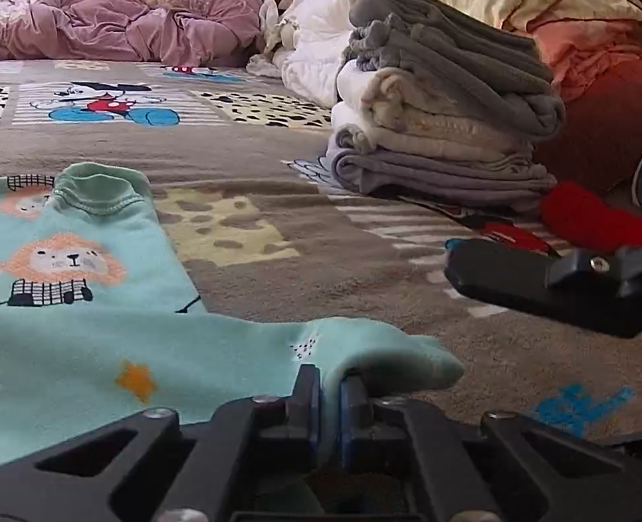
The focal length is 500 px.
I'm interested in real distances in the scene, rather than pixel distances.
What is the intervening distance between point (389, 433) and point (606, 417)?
0.207 metres

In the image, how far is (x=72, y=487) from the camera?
0.062m

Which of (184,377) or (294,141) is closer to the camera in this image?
(184,377)

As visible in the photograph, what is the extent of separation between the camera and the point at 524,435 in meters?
0.083

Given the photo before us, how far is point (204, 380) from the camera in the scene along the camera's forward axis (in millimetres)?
160

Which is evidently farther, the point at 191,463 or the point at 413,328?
the point at 413,328

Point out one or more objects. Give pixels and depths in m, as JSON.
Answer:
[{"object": "Mickey Mouse blanket", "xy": [328, 247], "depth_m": 0.364}, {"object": "crumpled pink duvet", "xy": [29, 14], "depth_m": 1.018}]

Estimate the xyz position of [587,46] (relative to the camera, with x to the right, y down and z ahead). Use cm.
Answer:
(42.0, -34.2, 65.2)

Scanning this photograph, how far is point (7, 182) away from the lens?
1.036 feet

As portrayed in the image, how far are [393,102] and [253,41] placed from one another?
996 millimetres

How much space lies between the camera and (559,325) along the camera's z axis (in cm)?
32.1

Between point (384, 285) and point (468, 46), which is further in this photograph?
point (468, 46)

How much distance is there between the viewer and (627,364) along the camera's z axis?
0.948ft

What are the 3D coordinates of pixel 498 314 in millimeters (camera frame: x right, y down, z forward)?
(120, 36, 321)

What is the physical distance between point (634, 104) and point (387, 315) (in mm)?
624

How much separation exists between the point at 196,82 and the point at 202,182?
64.7 centimetres

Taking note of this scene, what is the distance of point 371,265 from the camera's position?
13.67 inches

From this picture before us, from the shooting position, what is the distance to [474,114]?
19.98 inches
